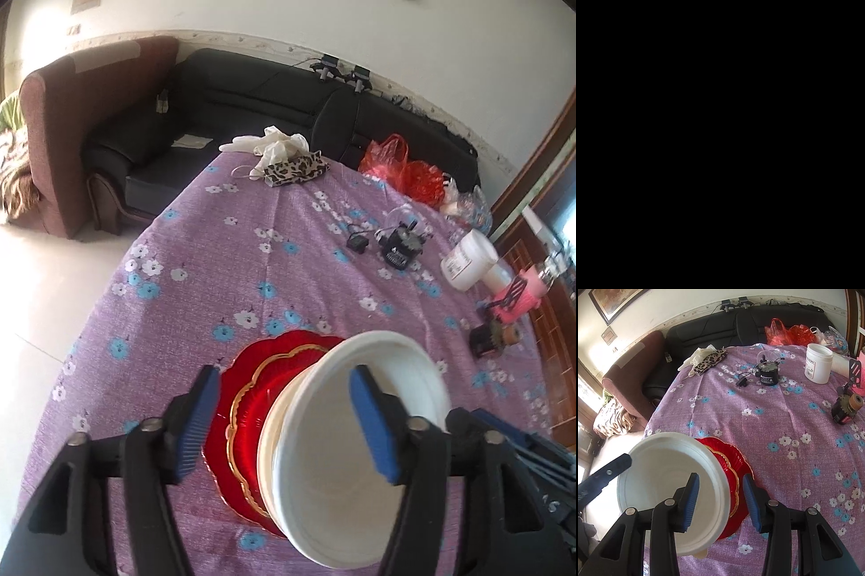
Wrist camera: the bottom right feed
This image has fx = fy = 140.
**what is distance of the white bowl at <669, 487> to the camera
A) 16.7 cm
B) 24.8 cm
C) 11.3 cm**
A)

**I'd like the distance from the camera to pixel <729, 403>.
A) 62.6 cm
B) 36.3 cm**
B)

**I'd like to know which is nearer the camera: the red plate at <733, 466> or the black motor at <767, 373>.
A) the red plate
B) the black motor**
A)

